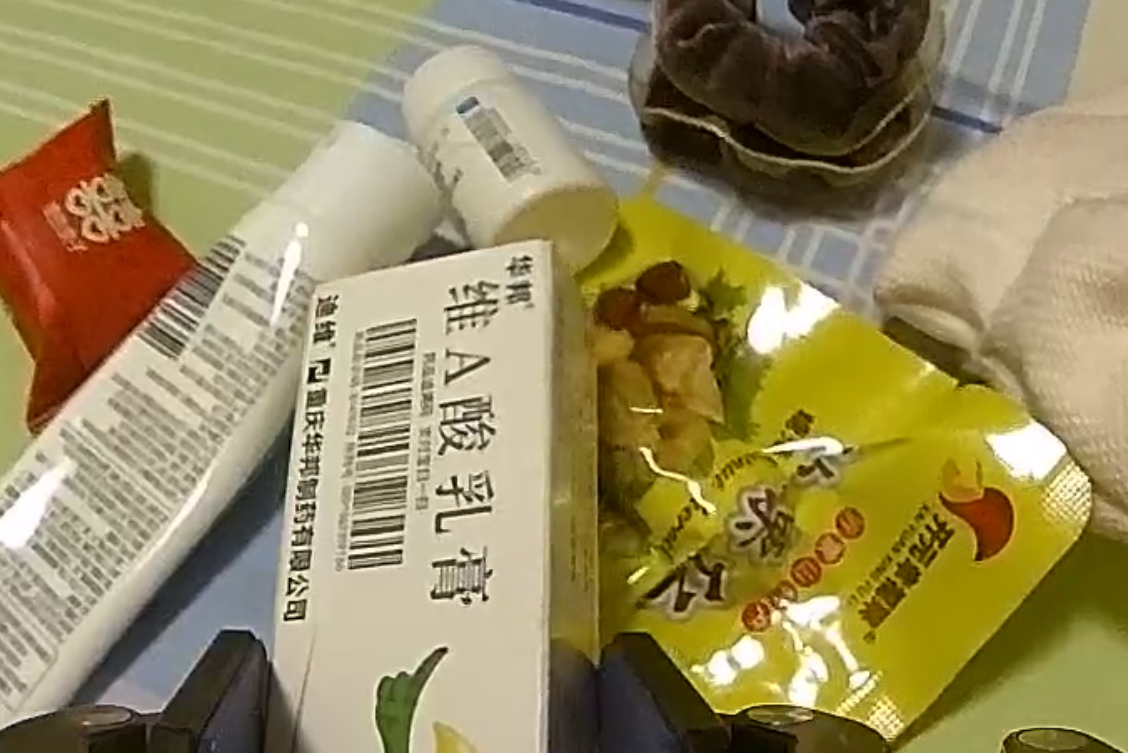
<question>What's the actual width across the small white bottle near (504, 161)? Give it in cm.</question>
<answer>I'd say 2.5 centimetres.</answer>
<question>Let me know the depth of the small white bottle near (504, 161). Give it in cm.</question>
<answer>Roughly 22.1 centimetres.</answer>
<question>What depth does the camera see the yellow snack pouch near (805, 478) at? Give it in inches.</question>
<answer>It's roughly 7.4 inches from the lens.</answer>
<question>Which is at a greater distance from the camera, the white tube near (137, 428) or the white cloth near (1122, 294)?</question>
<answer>That's the white tube.</answer>
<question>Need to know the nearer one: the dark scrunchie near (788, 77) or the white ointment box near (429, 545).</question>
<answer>The white ointment box is the nearer one.</answer>
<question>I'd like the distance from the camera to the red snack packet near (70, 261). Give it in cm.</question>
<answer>23.0 centimetres or so.</answer>
